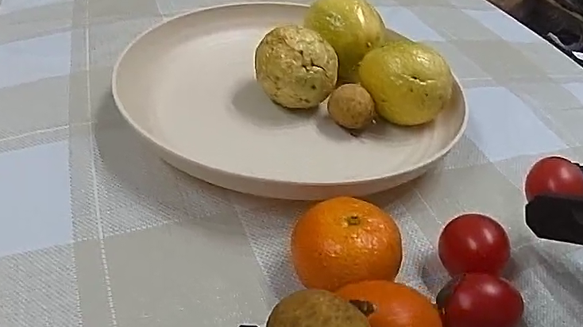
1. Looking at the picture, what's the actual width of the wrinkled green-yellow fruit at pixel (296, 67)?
0.044 m.
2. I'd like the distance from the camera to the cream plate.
0.273 m.
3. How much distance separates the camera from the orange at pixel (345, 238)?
0.168 m.
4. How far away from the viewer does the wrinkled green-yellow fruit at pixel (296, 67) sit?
0.242 m.
